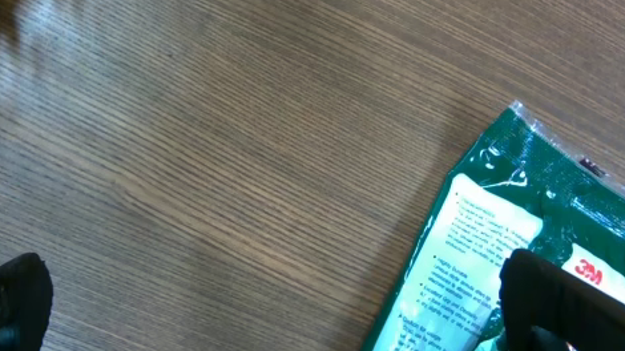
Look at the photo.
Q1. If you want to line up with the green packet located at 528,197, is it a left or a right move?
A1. Right

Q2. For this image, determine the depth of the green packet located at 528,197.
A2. About 22.8 cm

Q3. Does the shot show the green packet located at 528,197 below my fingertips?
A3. No

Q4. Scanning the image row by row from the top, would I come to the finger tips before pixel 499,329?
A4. Yes

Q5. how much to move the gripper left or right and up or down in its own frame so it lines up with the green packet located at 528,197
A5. Right: 13.4 cm and down: 6.3 cm

